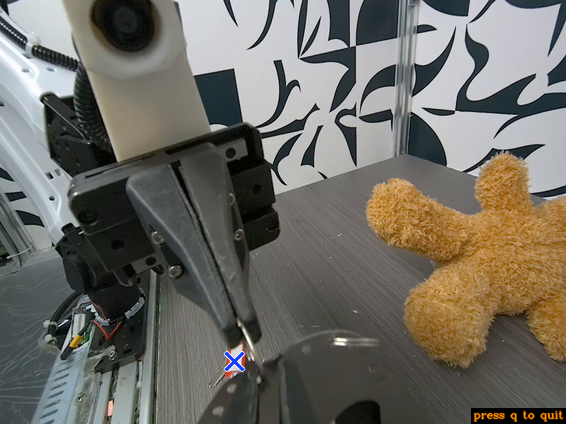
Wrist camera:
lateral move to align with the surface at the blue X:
1.6in left
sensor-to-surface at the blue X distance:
13.1in
